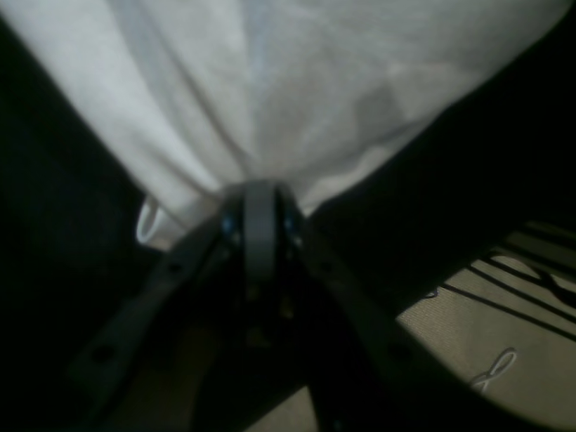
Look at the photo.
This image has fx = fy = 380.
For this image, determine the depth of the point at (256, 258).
0.099m.

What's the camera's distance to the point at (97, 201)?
0.123m.

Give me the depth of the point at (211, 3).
0.115m.

